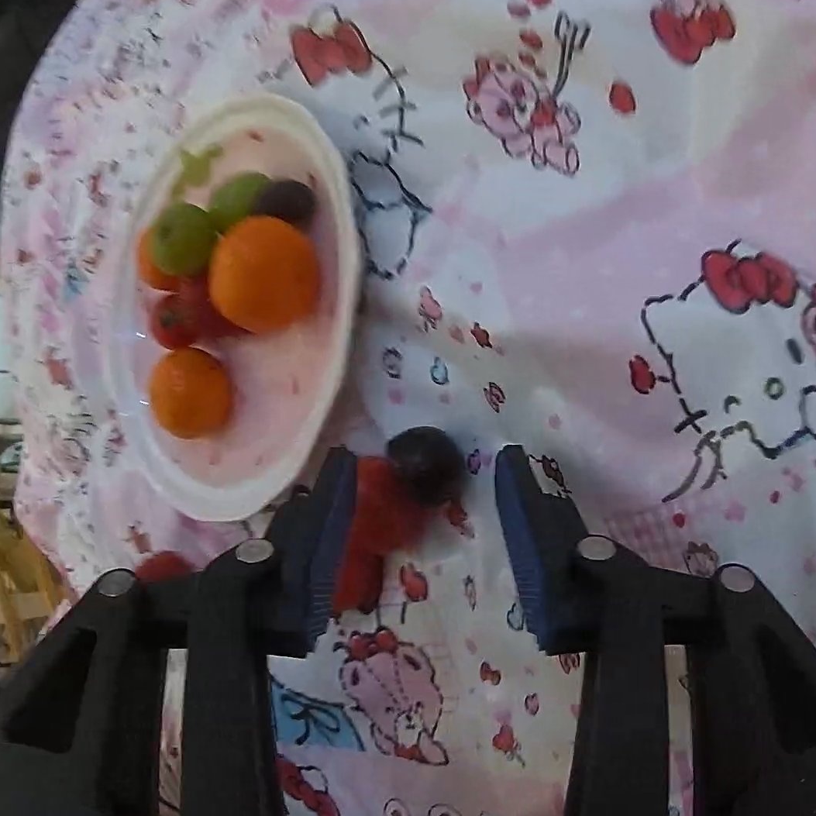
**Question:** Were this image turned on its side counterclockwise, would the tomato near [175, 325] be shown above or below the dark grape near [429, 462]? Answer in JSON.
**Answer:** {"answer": "below"}

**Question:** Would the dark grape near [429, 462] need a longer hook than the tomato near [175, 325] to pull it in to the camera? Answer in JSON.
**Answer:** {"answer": "no"}

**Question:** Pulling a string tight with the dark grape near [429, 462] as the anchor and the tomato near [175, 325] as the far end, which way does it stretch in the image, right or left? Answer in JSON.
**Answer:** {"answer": "left"}

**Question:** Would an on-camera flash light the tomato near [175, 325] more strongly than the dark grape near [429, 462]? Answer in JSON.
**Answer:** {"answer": "no"}

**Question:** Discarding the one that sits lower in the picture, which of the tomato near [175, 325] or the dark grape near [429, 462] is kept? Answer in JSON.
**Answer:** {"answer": "the tomato"}

